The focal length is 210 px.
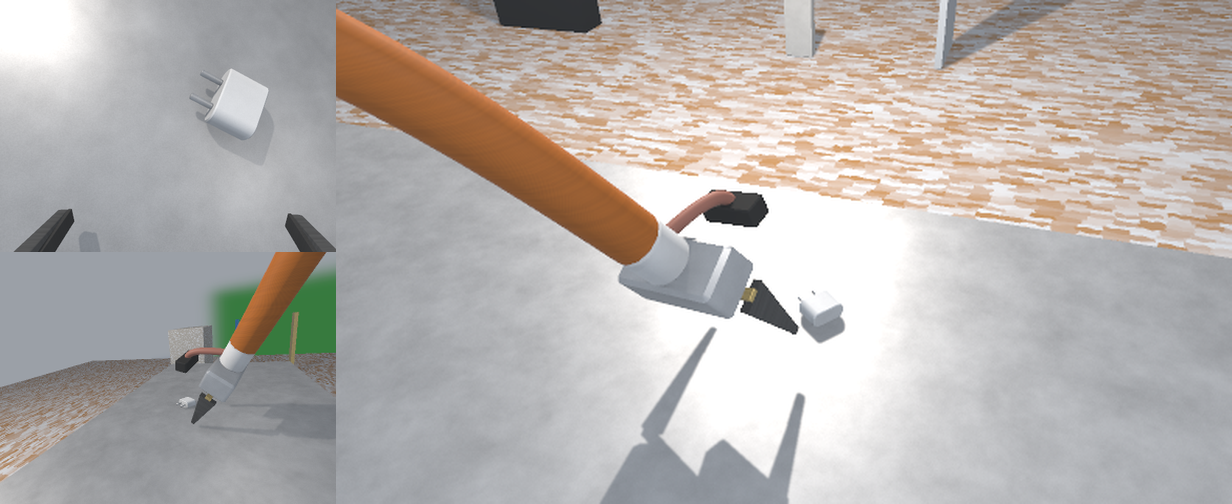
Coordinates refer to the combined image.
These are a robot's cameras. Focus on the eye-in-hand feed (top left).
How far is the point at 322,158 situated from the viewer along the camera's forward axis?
0.153 meters

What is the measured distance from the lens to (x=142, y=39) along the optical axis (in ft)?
0.486

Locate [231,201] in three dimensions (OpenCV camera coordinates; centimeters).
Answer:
(4.2, 5.0, 13.4)

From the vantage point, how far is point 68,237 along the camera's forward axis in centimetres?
11.5

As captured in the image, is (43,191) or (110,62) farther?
(110,62)

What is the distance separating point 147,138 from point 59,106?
0.057 m

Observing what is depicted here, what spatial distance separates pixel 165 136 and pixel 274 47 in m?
0.118

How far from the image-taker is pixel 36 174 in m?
0.119

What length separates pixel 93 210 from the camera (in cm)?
12.0

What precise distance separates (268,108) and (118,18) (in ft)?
0.417

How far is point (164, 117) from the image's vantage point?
0.138 metres

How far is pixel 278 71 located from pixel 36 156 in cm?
17.9

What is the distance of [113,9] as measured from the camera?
14.9 cm

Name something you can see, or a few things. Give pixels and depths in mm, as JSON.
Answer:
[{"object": "plug", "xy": [234, 103], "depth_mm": 128}]

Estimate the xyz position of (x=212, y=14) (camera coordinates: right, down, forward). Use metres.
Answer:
(0.035, -0.088, 0.163)

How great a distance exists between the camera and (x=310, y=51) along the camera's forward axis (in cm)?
17.3
